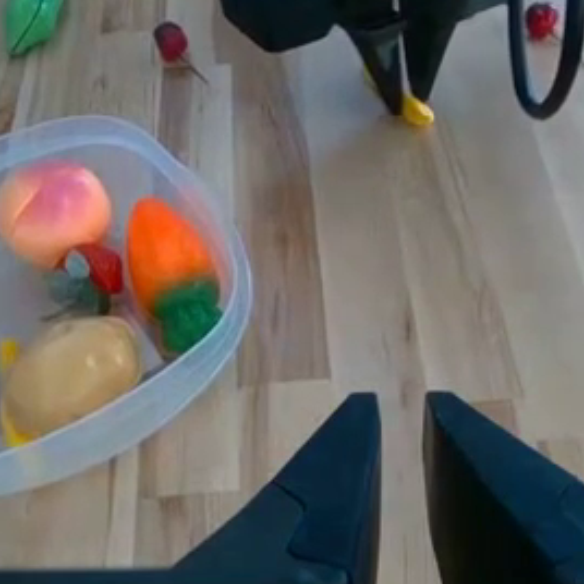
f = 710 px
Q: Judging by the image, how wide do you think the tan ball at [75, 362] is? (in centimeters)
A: 4.1cm.
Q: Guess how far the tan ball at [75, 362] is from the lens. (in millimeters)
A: 289mm.
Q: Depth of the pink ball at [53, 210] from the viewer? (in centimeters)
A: 32.1cm.
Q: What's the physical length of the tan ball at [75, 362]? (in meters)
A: 0.061m.
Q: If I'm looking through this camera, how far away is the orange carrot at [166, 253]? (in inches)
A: 12.7in.
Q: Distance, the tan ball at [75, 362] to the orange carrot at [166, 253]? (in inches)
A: 2.5in.
